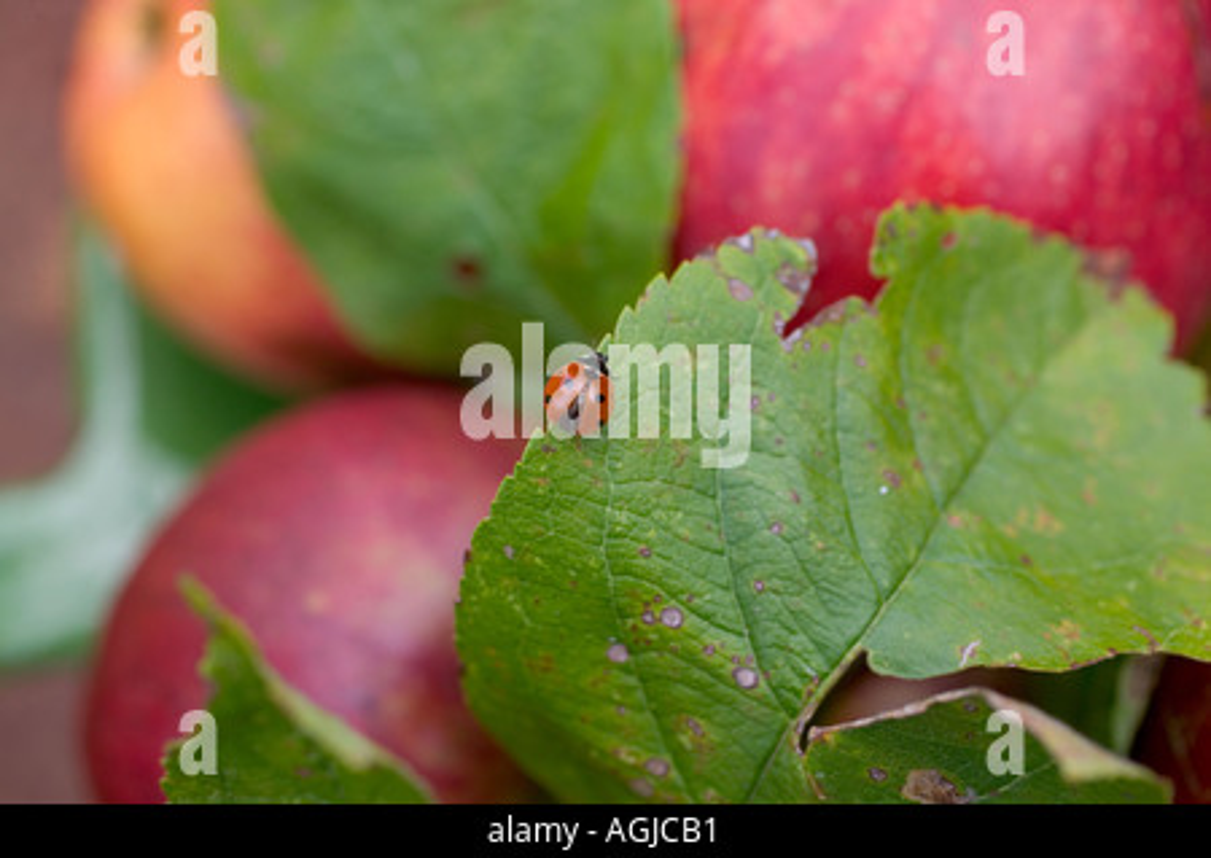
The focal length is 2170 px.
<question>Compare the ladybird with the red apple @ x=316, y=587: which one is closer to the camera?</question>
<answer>The ladybird.</answer>
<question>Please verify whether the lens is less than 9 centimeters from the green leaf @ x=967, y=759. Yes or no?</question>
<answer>No.</answer>
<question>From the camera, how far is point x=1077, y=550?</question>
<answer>Approximately 17.5 centimeters.</answer>
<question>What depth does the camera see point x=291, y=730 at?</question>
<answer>Approximately 17.0 centimeters.</answer>
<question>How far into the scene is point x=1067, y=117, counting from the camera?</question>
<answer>Approximately 19.6 centimeters.</answer>
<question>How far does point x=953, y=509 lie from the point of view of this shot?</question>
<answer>Approximately 17.4 centimeters.</answer>
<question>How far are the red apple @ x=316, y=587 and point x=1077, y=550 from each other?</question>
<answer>Approximately 7.2 centimeters.</answer>
